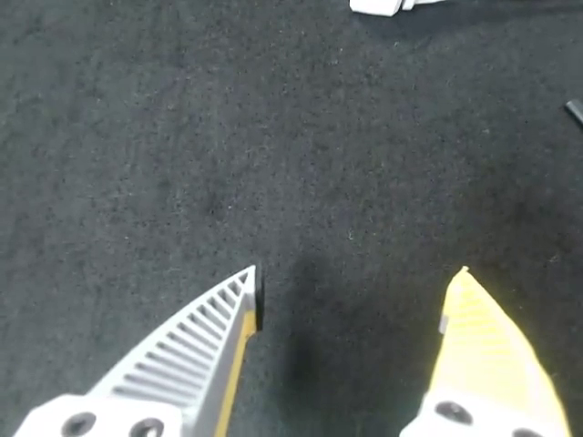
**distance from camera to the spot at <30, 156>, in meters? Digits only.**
0.165

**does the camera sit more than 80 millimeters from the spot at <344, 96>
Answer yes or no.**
Yes.

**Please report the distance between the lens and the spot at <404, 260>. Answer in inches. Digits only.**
6.0

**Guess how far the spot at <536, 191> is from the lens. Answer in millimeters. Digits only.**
159

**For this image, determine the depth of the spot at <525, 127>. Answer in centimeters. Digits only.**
16.6

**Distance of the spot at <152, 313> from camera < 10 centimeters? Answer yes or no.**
No.

